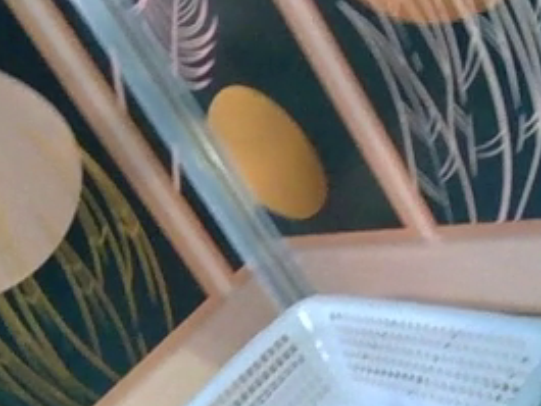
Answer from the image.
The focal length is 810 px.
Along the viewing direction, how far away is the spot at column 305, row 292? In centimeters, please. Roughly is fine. Around 105 centimeters.
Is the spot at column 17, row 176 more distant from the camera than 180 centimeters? no
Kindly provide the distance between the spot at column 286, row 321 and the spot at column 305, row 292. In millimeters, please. Just about 221 millimeters.
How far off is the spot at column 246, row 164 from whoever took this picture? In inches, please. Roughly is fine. Depth: 38 inches.
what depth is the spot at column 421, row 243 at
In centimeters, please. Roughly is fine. Its depth is about 84 centimeters.
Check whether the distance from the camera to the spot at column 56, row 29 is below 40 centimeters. no
